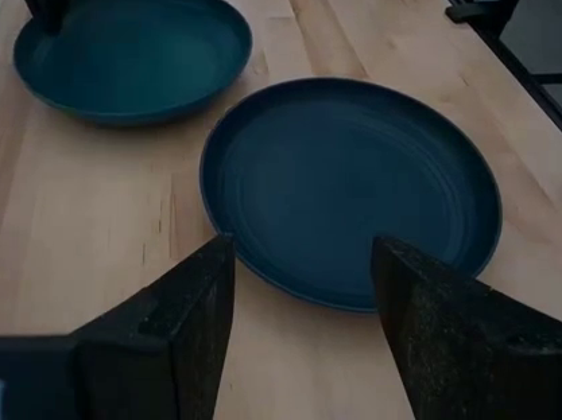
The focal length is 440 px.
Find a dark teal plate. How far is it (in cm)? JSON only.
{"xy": [147, 54], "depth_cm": 39.9}
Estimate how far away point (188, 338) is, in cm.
6.5
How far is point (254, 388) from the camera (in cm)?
22.9
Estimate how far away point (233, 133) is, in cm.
32.1
